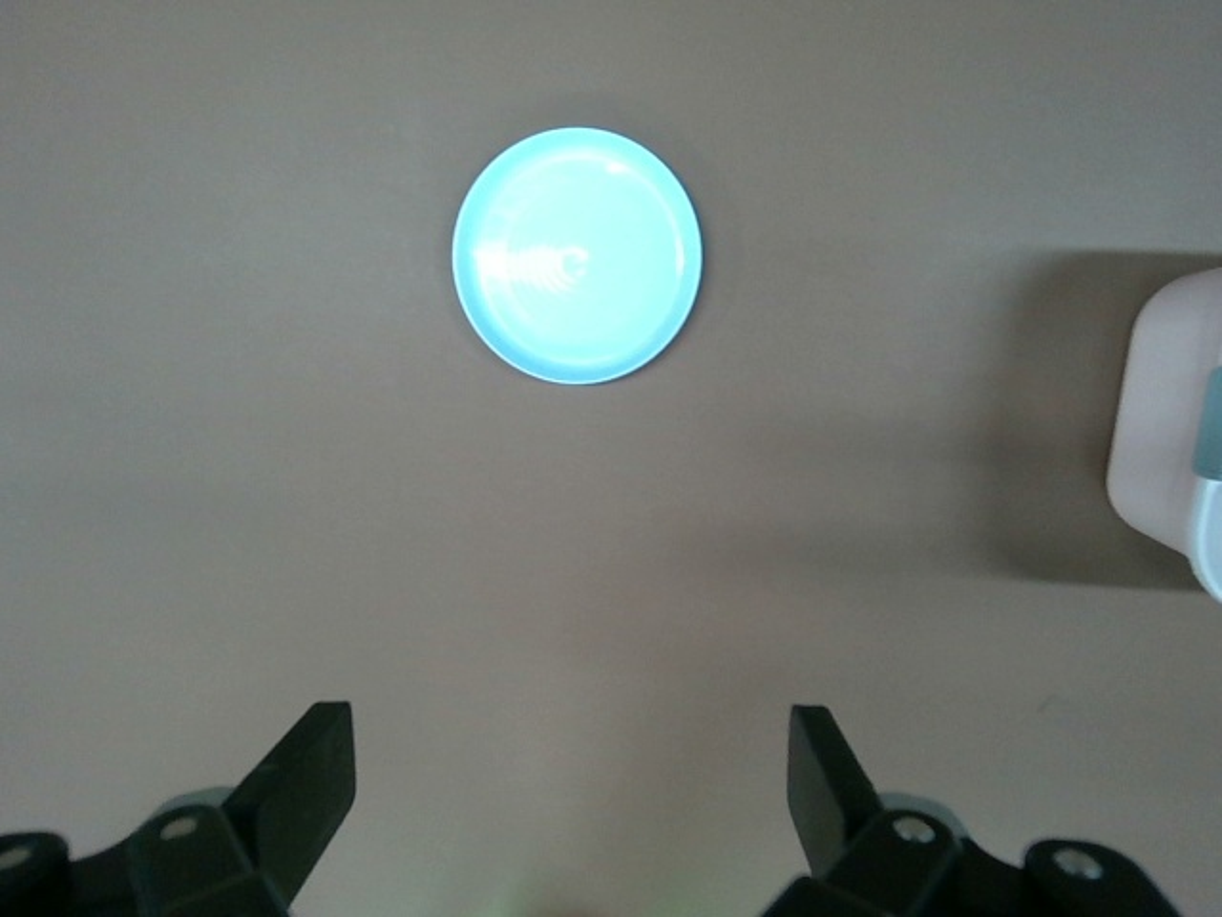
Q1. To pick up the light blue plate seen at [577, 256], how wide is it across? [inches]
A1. 7.4 in

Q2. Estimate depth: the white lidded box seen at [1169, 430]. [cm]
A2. 48.4 cm

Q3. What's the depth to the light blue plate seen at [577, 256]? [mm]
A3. 561 mm

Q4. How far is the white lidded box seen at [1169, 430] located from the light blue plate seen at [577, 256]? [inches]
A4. 16.7 in

